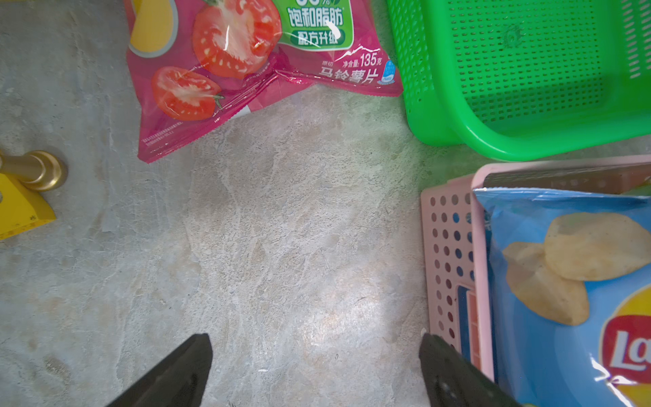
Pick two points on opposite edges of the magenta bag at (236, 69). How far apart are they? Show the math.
True size: about 16.6 cm
Edge pixels: (133, 81), (385, 52)
Size in pixels = sqrt((385 - 133)^2 + (81 - 52)^2) = 254 px
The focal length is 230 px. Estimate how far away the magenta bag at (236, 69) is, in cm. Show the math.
Depth = focal length * true size / size in pixels = 230 * 16.6 / 254 = 15.0 cm
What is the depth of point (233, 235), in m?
0.216
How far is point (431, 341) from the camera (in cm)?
8.6
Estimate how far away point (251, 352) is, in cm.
21.8
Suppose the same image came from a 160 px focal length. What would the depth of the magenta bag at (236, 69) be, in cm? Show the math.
Depth = focal length * true size / size in pixels = 160 * 16.6 / 254 = 10.5 cm
